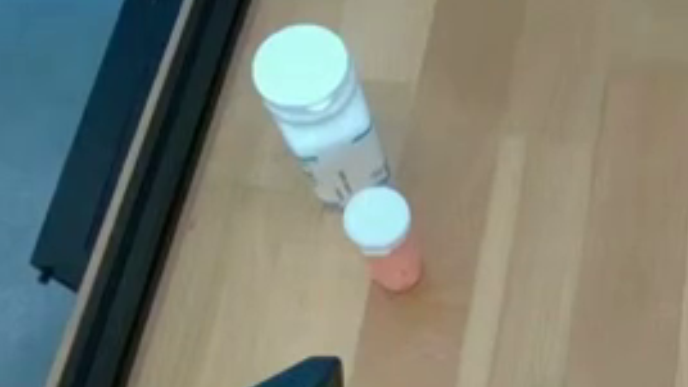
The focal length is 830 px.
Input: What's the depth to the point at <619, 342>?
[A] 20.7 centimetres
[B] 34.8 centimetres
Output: B
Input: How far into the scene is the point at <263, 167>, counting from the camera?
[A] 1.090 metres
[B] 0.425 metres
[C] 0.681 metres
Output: B
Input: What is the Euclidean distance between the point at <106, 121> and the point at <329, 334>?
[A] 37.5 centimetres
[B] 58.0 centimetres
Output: B
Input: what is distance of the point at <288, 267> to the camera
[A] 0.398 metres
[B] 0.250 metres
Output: A
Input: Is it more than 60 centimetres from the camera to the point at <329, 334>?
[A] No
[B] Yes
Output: A
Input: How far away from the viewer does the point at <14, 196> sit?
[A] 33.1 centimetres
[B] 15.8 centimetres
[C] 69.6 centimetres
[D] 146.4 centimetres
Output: D
